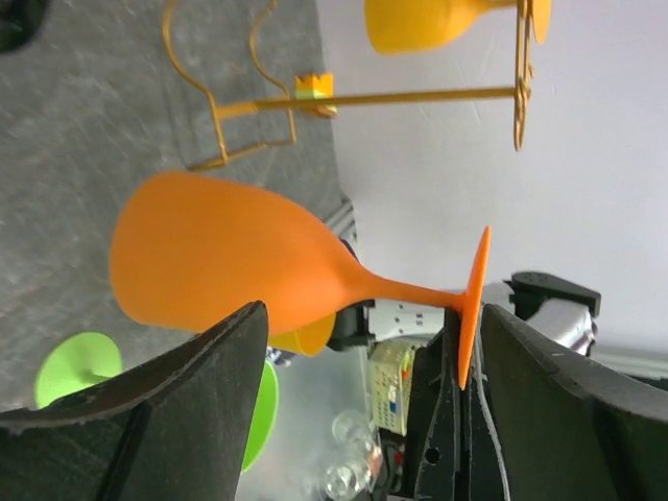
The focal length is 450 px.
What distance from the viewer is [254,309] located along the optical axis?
134 mm

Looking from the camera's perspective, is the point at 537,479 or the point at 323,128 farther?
the point at 323,128

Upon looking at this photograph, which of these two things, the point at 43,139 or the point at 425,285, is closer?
the point at 43,139

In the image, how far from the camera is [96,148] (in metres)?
0.400

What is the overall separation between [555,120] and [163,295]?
0.679 metres

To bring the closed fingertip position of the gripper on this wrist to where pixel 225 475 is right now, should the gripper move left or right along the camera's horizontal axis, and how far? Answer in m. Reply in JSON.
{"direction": "left", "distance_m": 0.038}

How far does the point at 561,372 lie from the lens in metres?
0.082

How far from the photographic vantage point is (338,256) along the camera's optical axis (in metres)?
0.216

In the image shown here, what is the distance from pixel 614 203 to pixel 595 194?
0.033m

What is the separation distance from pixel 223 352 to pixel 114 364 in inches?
14.78

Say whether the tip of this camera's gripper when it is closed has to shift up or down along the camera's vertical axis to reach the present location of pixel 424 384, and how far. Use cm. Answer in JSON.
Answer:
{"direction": "down", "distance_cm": 6.1}

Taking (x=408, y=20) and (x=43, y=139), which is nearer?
(x=43, y=139)

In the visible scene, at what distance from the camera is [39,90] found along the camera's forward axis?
0.355 metres

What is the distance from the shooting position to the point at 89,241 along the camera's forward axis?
40.0 centimetres

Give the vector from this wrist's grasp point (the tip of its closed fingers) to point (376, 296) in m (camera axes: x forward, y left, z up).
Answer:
(0.070, -0.007, -0.003)

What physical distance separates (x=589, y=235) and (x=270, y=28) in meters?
0.607

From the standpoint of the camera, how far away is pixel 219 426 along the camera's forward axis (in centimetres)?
10.1

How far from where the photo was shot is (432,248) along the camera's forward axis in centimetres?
87.8

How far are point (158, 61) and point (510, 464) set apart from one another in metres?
0.467

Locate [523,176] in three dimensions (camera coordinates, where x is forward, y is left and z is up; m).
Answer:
(0.747, -0.327, 0.127)

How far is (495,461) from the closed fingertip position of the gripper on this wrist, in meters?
0.126

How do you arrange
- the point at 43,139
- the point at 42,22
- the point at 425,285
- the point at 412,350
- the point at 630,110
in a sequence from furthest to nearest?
the point at 412,350, the point at 425,285, the point at 630,110, the point at 43,139, the point at 42,22

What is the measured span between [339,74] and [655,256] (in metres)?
0.632

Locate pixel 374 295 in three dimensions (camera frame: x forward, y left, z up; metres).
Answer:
(0.219, -0.020, -0.022)

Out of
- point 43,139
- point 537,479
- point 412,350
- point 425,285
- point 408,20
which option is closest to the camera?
point 537,479

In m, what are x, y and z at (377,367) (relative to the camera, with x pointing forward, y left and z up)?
(1.025, -0.101, -0.268)

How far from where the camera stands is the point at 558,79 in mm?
664
